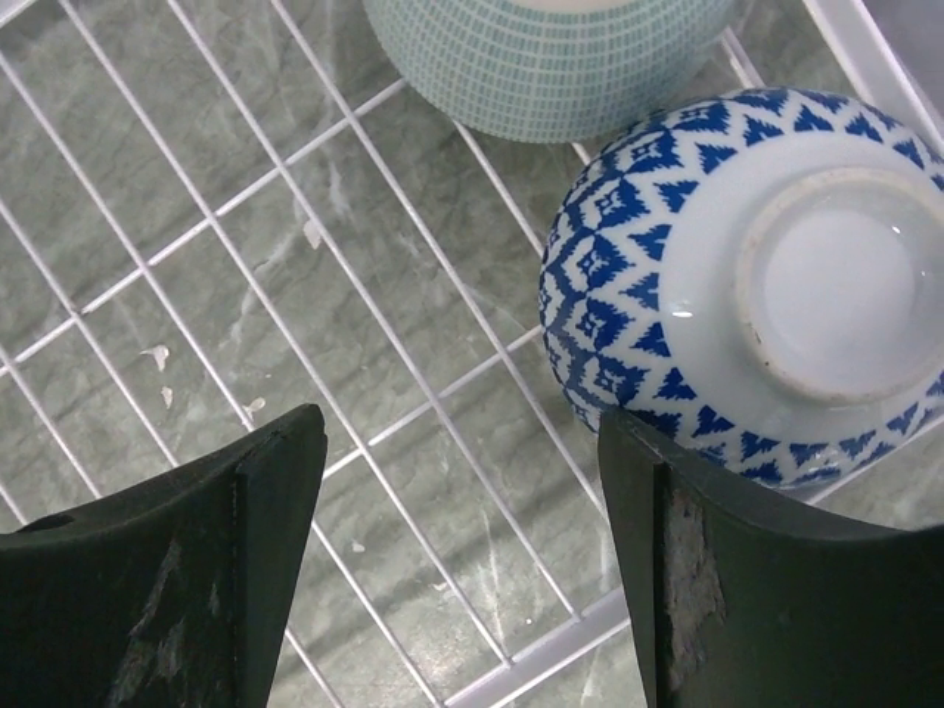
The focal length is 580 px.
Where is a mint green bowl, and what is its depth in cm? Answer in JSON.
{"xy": [522, 70], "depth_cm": 14.3}
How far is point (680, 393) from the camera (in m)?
0.131
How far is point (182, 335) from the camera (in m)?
0.224
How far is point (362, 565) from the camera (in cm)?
22.9
